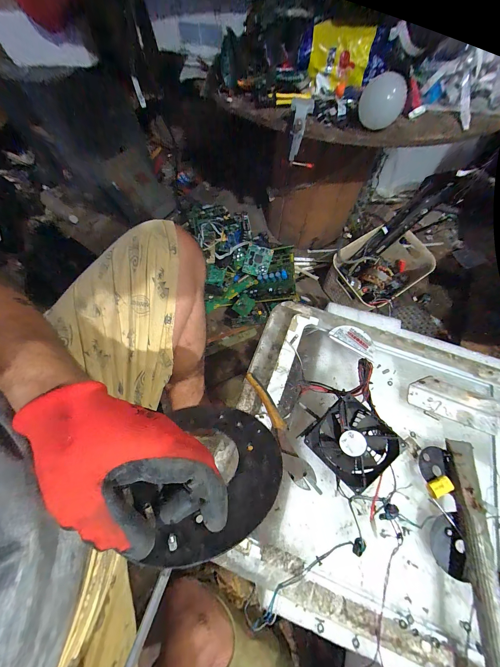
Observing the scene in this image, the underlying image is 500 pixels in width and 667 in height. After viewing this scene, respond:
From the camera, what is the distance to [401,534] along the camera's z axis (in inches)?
12.52

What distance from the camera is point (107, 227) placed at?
40.62 inches

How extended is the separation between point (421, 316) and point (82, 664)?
964 mm

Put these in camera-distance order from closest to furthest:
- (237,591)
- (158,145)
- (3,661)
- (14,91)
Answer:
(3,661)
(237,591)
(14,91)
(158,145)

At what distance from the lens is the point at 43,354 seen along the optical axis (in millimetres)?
208

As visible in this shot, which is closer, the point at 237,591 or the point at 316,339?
the point at 316,339

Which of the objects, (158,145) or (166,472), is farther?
(158,145)

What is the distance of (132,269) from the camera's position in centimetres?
33.0

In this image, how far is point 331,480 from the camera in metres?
0.35

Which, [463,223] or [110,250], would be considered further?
[463,223]

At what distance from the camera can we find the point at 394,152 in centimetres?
101.8

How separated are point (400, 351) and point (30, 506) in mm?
503

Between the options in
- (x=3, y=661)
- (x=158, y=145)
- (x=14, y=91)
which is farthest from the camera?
(x=158, y=145)

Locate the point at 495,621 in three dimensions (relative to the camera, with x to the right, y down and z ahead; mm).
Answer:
(255, 299, 257)

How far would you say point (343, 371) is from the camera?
1.360 feet

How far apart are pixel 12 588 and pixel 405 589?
1.295ft

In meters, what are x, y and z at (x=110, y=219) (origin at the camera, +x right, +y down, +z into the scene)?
(-0.571, -0.466, 1.009)

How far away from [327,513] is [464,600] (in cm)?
17.5

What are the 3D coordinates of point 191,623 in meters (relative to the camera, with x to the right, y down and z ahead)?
(-0.097, 0.477, 0.408)

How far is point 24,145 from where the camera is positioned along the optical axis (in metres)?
0.95

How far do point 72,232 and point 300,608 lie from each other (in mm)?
1330

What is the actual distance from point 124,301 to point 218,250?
550 millimetres

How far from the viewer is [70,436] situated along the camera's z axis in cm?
16.9
